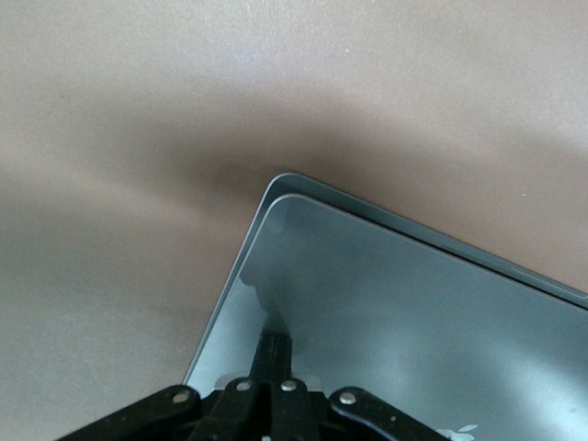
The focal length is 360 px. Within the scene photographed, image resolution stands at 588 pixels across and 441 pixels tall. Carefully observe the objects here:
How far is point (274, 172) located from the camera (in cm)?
15.0

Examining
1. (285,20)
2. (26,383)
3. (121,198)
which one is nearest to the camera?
(285,20)

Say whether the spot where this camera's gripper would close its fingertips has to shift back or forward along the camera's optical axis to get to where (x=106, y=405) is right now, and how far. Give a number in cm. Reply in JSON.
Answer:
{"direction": "forward", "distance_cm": 3.1}

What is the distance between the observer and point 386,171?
15.4cm

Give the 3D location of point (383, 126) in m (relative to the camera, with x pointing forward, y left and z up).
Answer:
(0.146, -0.035, 0.040)

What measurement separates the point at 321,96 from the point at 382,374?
0.15 meters

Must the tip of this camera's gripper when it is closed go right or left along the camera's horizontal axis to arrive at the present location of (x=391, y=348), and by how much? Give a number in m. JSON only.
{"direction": "right", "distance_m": 0.061}

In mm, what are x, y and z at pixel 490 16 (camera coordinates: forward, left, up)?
(132, -72, 78)

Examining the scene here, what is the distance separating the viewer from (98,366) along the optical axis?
18.3 centimetres

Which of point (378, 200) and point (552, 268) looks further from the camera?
point (552, 268)

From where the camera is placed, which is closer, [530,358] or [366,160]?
[366,160]

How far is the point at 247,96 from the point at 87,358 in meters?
0.15

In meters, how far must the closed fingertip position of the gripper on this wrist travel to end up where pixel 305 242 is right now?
0.06

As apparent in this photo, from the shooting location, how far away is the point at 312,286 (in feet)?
0.56

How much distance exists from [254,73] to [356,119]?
0.04m

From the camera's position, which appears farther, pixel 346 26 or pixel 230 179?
pixel 230 179

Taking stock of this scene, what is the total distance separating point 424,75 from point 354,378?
0.511 ft

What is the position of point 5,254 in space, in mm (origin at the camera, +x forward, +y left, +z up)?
(153, 126, -13)

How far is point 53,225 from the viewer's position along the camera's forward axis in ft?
0.49

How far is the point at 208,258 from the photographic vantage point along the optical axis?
0.536 ft

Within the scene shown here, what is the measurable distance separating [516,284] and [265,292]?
12.8 cm

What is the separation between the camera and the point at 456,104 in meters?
0.14

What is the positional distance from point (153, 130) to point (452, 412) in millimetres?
228

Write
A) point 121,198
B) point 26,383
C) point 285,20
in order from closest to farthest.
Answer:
point 285,20 < point 121,198 < point 26,383

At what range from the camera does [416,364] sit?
196 mm

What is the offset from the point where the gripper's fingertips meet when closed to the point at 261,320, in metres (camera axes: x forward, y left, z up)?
(0.011, 0.007, 0.015)

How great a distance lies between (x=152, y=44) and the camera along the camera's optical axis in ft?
0.41
